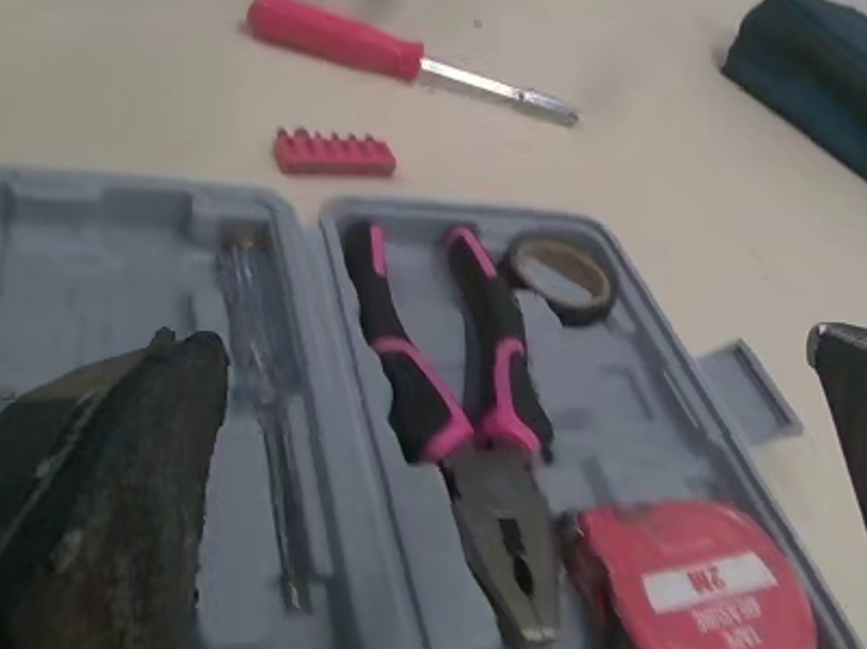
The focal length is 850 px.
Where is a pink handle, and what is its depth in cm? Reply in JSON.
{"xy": [284, 22], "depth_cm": 39.3}
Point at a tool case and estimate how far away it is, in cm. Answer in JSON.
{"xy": [1, 277], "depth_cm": 23.5}
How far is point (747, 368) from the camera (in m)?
0.292
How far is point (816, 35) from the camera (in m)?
0.521
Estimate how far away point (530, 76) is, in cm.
46.3
